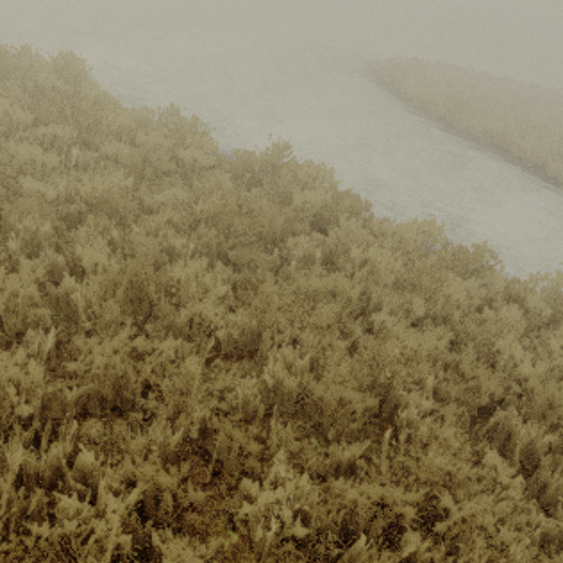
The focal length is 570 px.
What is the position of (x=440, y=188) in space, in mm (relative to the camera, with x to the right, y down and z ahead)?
(3486, -1991, 12474)

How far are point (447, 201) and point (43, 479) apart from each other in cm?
1007

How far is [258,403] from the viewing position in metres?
4.41

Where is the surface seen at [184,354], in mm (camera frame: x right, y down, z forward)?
(-789, 618, 4739)

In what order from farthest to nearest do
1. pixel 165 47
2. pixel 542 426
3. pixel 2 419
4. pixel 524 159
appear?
1. pixel 165 47
2. pixel 524 159
3. pixel 542 426
4. pixel 2 419

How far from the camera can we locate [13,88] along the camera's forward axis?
27.4 ft

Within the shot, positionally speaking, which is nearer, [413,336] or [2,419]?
[2,419]

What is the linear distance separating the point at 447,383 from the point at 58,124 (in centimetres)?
600

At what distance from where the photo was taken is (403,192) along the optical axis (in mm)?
11509

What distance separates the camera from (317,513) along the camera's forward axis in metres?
3.53

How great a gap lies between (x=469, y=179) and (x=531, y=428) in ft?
32.6

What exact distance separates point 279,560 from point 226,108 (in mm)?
11810

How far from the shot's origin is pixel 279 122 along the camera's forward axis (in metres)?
13.8

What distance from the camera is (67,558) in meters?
3.19

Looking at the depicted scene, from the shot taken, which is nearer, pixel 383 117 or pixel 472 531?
pixel 472 531

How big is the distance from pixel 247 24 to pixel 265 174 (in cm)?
2109

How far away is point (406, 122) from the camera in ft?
56.5

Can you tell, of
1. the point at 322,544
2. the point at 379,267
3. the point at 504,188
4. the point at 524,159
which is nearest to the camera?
the point at 322,544

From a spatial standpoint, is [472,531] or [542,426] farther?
[542,426]

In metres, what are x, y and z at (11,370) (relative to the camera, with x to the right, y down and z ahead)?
(-1.71, 0.58, 3.67)

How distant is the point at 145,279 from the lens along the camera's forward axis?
198 inches

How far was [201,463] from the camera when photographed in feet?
13.2
